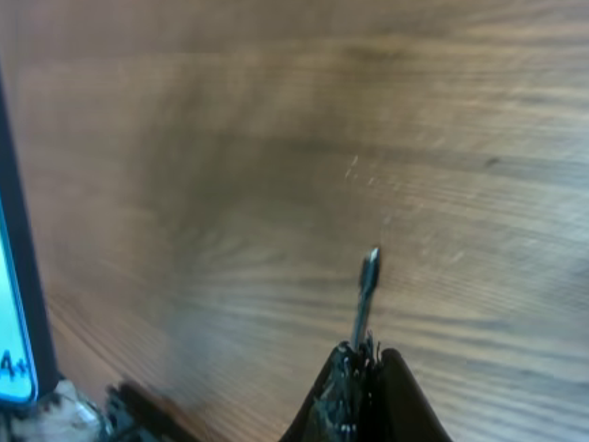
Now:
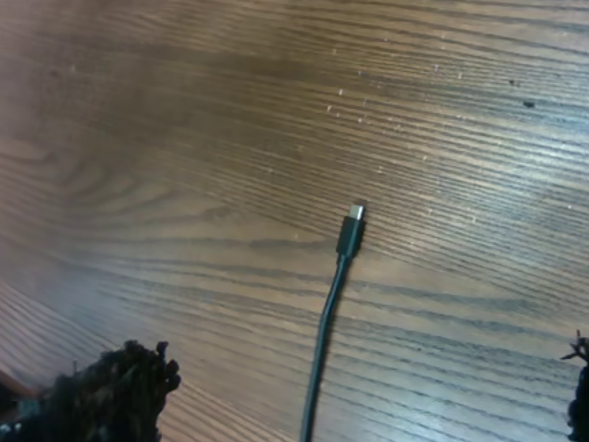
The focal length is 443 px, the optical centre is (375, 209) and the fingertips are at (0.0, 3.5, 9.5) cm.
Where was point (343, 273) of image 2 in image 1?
[365, 303]
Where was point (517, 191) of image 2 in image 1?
[490, 232]
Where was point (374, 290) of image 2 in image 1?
[390, 316]
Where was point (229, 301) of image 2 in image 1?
[288, 327]
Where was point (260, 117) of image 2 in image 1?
[301, 182]
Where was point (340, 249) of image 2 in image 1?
[362, 284]
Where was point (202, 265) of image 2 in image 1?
[268, 300]
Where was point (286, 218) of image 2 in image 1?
[324, 260]
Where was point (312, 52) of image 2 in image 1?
[332, 130]
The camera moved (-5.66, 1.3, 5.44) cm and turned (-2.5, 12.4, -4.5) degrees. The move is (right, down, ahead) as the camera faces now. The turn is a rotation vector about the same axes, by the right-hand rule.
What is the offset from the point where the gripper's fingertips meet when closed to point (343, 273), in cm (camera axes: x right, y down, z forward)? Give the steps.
Same point in image 1: (365, 303)
Lens distortion: small
Corrected for the turn = (365, 303) rotated by (2.5, -12.4, 4.5) degrees = (261, 281)
Parallax in x = 261 - 343 = -82 px
Pixels from centre = 261 - 375 = -114 px
Depth = (focal length · move right - pixels from centre · move ahead) / parallax = (443 · (-5.66) - (-114) · 5.44) / (-82) = (-2507.38 - (-620.16)) / (-82) = -1887.22 / (-82) = 23.0 cm
Right of the camera = (x - centre x) · depth / focal length = (343 - 375) · 23.0 / 443 = -1.7 cm
Down from the camera = (y - centre y) · depth / focal length = (273 - 209) · 23.0 / 443 = 3.3 cm
From the fingertips = (right, down, depth) - fingertips = (-1.7, 3.3, 23.0) - (0.0, 3.5, 9.5) = (-1.7, -0.2, 13.5) cm
Would closing now pinch that exact spot? no
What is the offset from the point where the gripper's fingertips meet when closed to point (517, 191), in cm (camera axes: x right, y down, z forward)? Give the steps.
Same point in image 1: (490, 232)
Lens distortion: small
Corrected for the turn = (490, 232) rotated by (2.5, -12.4, 4.5) degrees = (390, 217)
Parallax in x = 390 - 517 = -127 px
Pixels from centre = 390 - 375 = 15 px
Depth = (focal length · move right - pixels from centre · move ahead) / parallax = (443 · (-5.66) - 15 · 5.44) / (-127) = (-2507.38 - 81.6) / (-127) = -2588.98 / (-127) = 20.4 cm
Right of the camera = (x - centre x) · depth / focal length = (517 - 375) · 20.4 / 443 = 6.5 cm
Down from the camera = (y - centre y) · depth / focal length = (191 - 209) · 20.4 / 443 = -0.8 cm
From the fingertips = (right, down, depth) - fingertips = (6.5, -0.8, 20.4) - (0.0, 3.5, 9.5) = (6.5, -4.3, 10.9) cm
Would closing now pinch that exact spot? no
